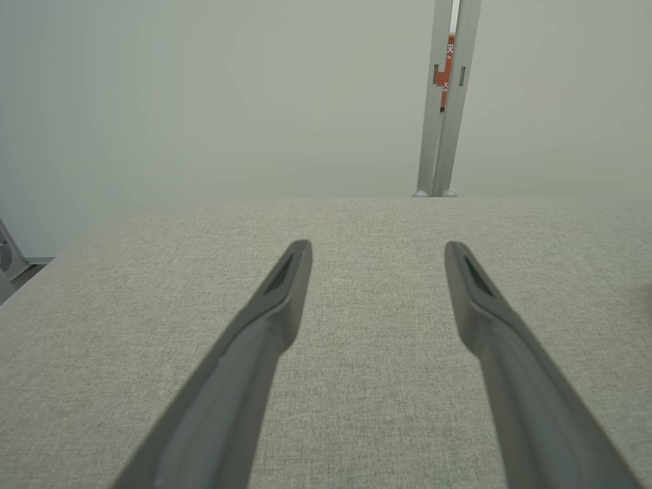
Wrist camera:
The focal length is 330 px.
From the look of it, the grey post at pixel [430, 136] is 0.670 m from the camera.
In this image, the depth of the surface at [291, 128] is roughly 0.675 m.
From the viewpoint of this photo, the surface at [434, 306] is 0.251 m away.
In terms of distance to the camera, between the surface at [286, 82] and the surface at [236, 288] the larger belongs to the surface at [286, 82].
